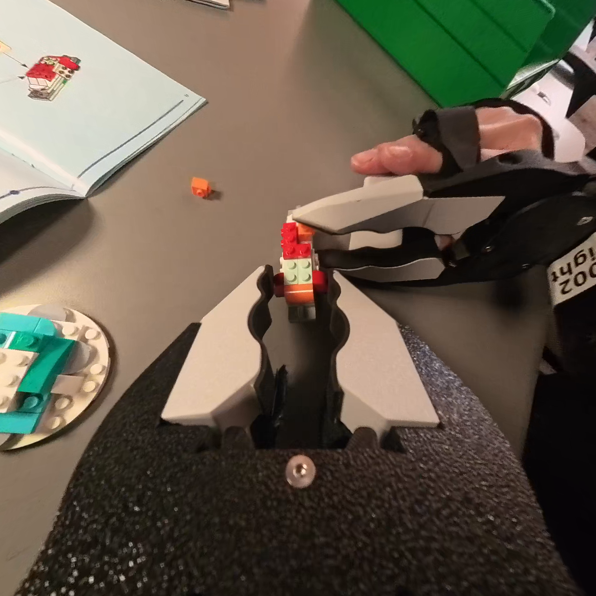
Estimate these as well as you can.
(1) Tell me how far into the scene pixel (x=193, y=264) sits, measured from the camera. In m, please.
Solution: It's roughly 0.158 metres from the lens.
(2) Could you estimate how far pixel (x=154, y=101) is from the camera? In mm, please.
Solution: Roughly 191 millimetres from the viewpoint.
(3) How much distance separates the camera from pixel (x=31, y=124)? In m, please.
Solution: That's 0.154 metres.
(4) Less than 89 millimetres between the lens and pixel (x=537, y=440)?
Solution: No.
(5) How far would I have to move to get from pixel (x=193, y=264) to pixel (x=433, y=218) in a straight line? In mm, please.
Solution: The distance is about 140 millimetres.
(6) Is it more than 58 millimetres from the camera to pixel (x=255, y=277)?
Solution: Yes.
